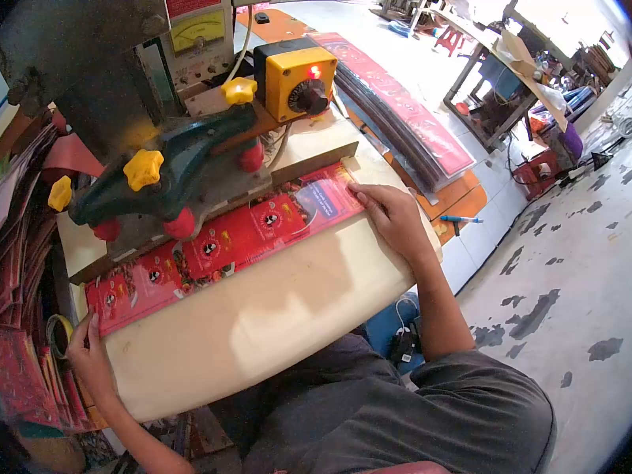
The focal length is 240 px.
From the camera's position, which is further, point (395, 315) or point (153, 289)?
point (395, 315)

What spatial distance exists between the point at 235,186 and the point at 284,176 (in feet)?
0.417

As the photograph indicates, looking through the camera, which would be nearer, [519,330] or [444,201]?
[444,201]

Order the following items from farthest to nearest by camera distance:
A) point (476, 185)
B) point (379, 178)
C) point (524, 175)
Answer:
point (524, 175), point (476, 185), point (379, 178)

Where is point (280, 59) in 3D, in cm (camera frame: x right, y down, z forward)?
(-3.4, -17.3, 18.9)

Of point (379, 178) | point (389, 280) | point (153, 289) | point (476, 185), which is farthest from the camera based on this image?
point (476, 185)

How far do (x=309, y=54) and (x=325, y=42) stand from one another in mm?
472

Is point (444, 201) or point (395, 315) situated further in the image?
point (395, 315)

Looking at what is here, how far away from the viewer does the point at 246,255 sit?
0.351 m

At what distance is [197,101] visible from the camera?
0.818 ft

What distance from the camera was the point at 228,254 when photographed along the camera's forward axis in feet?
1.135

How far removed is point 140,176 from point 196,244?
21.6 centimetres

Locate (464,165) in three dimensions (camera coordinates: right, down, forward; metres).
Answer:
(0.304, -0.144, 0.414)

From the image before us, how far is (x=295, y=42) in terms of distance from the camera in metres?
0.204

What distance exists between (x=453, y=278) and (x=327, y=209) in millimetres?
1303

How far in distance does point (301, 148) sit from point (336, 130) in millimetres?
97

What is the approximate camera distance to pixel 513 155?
1987 millimetres

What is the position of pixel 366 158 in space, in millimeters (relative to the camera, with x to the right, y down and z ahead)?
(99, -152, 448)

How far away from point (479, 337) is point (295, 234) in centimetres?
80.3

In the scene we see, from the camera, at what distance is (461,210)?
0.448 metres

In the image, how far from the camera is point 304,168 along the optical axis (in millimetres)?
417

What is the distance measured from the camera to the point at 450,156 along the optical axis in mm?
411

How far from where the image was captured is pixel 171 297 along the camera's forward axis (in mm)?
311
